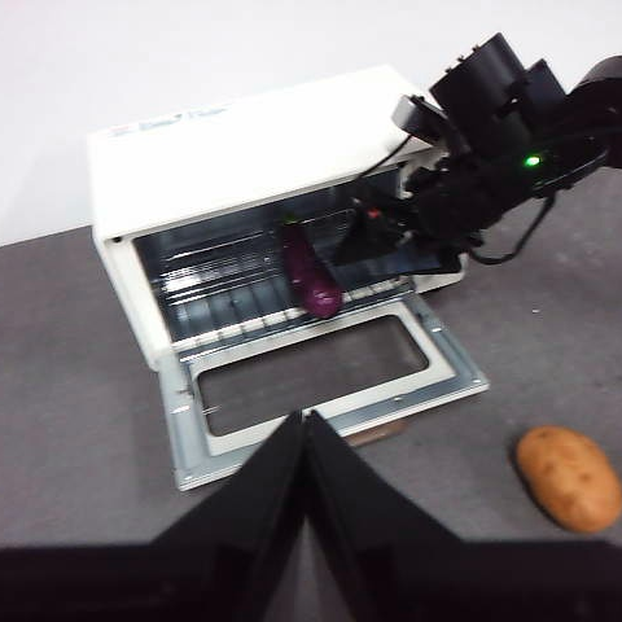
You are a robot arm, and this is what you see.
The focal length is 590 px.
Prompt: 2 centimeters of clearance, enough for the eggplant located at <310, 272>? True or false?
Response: False.

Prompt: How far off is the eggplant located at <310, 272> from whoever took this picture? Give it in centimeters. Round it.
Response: Maybe 57 centimeters.

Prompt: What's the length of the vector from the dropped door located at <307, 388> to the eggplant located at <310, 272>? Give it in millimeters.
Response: I'd say 129 millimeters.

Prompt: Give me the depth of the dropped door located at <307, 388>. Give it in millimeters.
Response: Estimated at 619 millimeters.

